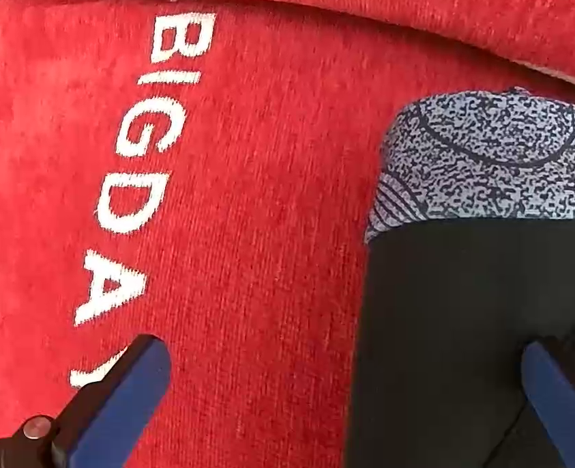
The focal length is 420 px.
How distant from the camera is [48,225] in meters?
0.188

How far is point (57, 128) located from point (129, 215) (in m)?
0.070

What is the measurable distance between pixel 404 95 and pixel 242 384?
5.48 inches

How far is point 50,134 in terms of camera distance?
0.196m

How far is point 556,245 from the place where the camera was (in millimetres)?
117

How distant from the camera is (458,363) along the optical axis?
117 mm

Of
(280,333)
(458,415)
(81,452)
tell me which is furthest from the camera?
(280,333)

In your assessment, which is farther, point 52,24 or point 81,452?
point 52,24

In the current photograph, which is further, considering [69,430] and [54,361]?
[54,361]

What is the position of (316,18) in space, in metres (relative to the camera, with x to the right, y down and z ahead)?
(0.012, -0.102, 0.181)

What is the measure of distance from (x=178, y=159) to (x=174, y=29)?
7.3 cm

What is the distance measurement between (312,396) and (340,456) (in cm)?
2.9

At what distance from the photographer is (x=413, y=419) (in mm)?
117

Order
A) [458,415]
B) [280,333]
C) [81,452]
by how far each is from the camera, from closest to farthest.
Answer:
[81,452] < [458,415] < [280,333]

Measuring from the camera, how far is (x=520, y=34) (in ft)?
0.454

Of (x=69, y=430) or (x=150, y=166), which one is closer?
(x=69, y=430)

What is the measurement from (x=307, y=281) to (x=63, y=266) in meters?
0.117

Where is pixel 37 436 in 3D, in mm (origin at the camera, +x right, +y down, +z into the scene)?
(-54, 43, 70)

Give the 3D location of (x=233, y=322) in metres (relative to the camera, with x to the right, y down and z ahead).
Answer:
(-0.022, 0.035, 0.168)

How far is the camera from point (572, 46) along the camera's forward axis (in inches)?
5.24

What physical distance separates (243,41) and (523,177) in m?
0.141

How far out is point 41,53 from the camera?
0.203 metres

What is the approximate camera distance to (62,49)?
0.200m
